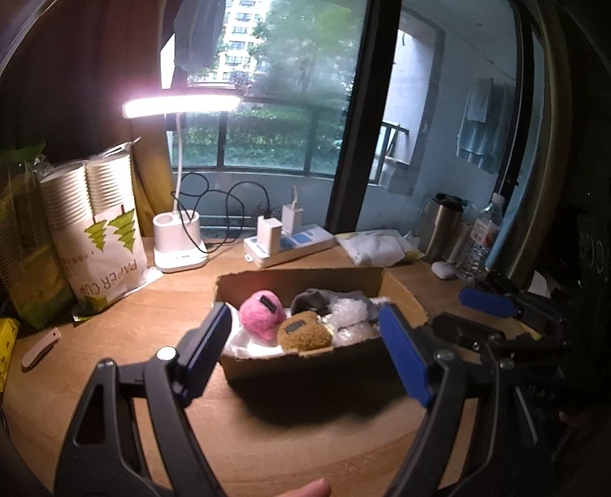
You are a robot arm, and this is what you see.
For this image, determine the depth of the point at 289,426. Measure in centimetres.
The camera is 19.4 centimetres from the point at 289,426.
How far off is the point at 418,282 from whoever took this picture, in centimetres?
About 45.5 centimetres from the camera.
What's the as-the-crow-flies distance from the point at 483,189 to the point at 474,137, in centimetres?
Somewhere around 42.0 centimetres.
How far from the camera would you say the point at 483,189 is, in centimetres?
It's roughly 138.9 centimetres from the lens.
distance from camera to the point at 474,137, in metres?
Maybe 1.331 metres.
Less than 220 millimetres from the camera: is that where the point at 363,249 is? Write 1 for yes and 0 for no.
0
